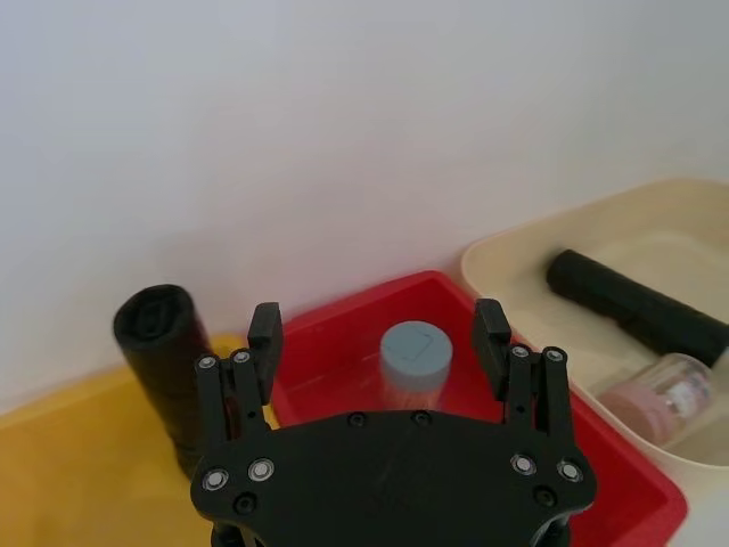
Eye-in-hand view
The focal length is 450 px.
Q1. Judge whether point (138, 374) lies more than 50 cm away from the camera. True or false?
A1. false

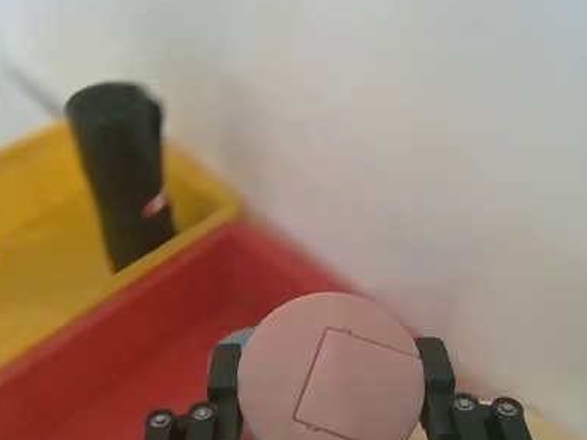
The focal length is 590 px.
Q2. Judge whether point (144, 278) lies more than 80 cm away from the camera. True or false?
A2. false

